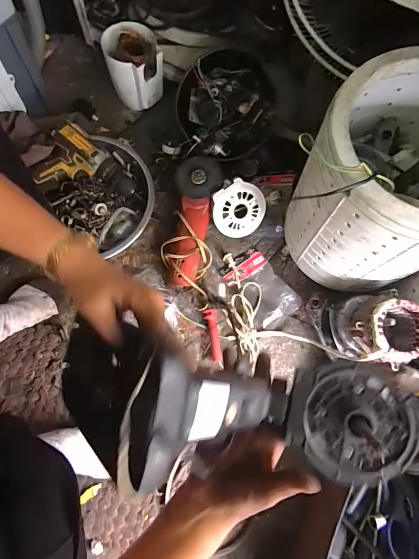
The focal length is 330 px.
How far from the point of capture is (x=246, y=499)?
282 millimetres

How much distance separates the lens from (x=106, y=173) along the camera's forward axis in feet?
2.294

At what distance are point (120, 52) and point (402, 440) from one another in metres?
0.879

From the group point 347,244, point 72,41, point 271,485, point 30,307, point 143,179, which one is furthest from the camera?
point 72,41

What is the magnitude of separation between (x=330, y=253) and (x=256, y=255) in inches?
7.87

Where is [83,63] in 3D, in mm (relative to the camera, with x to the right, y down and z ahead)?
(-351, -601, 922)

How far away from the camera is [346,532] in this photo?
51.6 cm

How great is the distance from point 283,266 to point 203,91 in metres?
0.445

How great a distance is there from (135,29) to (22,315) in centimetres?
69.1

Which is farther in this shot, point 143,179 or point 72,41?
point 72,41

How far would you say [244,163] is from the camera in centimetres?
81.1

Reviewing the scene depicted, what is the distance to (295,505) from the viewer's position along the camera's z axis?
0.576 metres

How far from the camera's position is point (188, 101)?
78.4 centimetres

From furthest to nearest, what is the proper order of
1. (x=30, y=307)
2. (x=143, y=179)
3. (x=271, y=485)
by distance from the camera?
(x=143, y=179)
(x=30, y=307)
(x=271, y=485)

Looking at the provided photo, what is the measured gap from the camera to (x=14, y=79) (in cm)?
68.8

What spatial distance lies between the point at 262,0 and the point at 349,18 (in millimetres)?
205

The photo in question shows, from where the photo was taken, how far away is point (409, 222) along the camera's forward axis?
395 millimetres

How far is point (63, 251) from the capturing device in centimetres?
33.1

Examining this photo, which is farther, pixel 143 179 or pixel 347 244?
pixel 143 179

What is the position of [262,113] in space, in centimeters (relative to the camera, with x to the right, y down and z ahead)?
(11.6, -36.6, 72.5)

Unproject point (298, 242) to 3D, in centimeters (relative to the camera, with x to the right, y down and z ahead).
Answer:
(17.5, -7.3, 65.2)

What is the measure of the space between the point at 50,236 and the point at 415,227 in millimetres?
411

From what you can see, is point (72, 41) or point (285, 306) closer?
point (285, 306)
